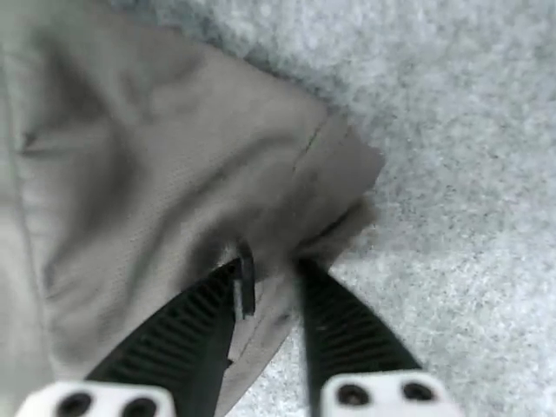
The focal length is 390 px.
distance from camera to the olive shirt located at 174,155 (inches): 5.1
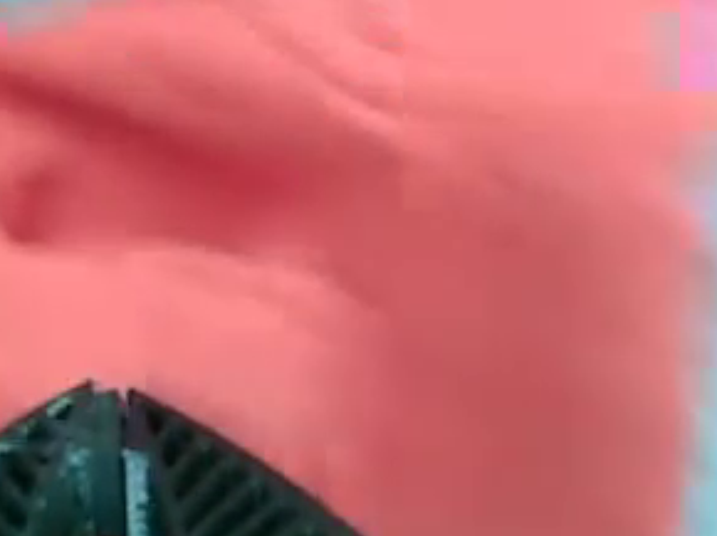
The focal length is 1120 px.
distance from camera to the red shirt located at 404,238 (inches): 6.3
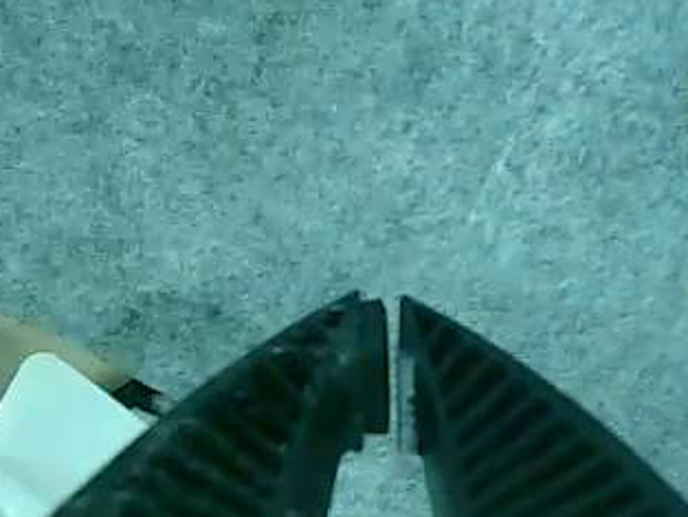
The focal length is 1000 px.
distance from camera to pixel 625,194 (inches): 9.5
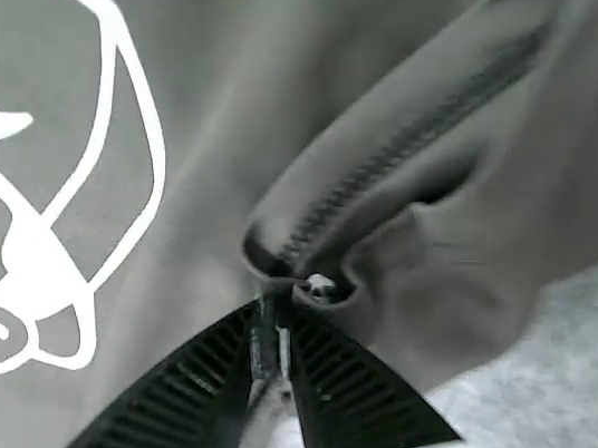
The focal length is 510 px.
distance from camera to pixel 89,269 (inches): 5.6
